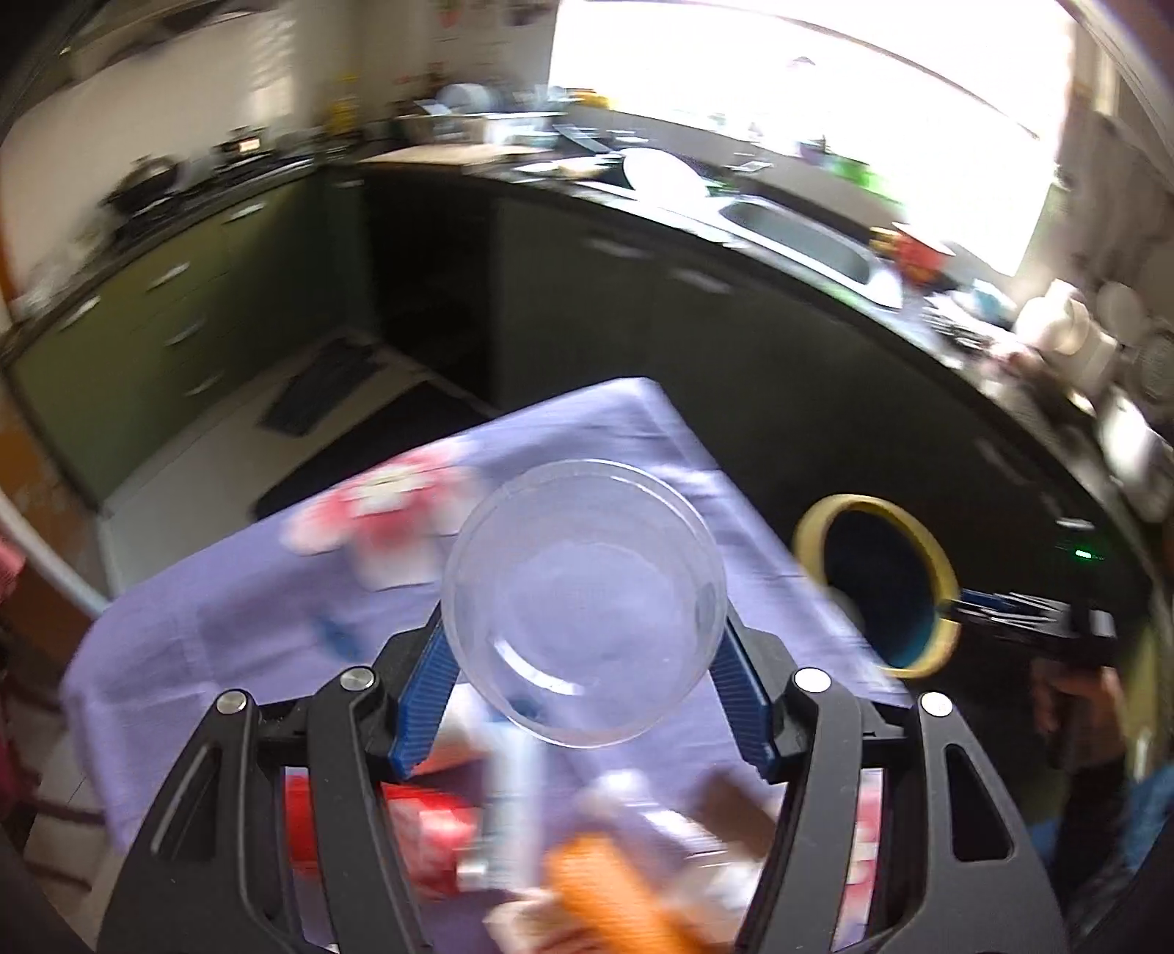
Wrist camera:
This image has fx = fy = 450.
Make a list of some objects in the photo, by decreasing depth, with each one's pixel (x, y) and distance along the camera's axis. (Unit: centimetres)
dark floor mat: [340, 365], 151.8 cm
dark floor mat: [425, 413], 139.0 cm
wooden cutting board: [444, 154], 88.0 cm
metal sink: [828, 252], 81.7 cm
white plate: [658, 175], 80.4 cm
orange object: [921, 259], 71.8 cm

